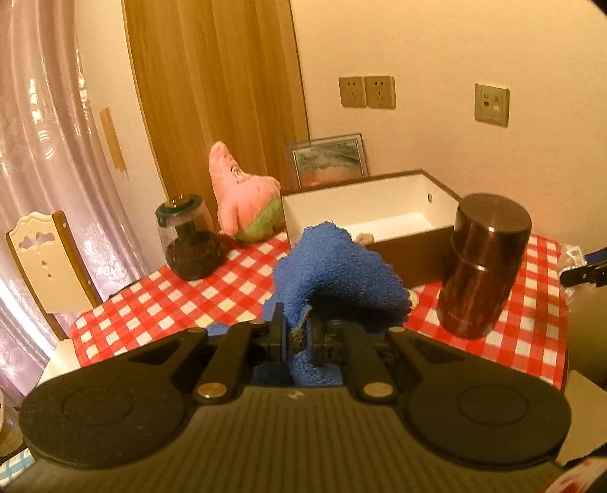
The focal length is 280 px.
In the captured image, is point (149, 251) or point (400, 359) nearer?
point (400, 359)

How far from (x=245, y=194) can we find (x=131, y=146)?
37.7cm

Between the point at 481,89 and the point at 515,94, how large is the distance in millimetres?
83

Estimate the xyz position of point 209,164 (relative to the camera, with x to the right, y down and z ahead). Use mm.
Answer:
(-205, -181, 640)

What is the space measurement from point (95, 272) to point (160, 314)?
1048 mm

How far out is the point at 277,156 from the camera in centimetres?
81.2

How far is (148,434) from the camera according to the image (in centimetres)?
4.1

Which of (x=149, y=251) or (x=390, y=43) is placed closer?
(x=390, y=43)

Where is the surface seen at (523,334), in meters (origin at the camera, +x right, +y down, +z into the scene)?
(0.365, 0.151, 0.324)

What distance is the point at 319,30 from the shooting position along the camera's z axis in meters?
0.653

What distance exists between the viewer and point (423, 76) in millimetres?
549

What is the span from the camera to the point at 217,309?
0.497 metres

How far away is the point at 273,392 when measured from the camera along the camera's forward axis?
59 millimetres

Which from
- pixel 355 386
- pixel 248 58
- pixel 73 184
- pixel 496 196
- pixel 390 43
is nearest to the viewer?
pixel 355 386

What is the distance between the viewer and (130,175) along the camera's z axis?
2.615ft

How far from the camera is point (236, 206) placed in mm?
595

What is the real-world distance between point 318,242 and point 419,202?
581 millimetres

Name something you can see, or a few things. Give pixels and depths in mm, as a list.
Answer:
- box (364, 212): 651 mm
- blue towel (334, 269): 135 mm
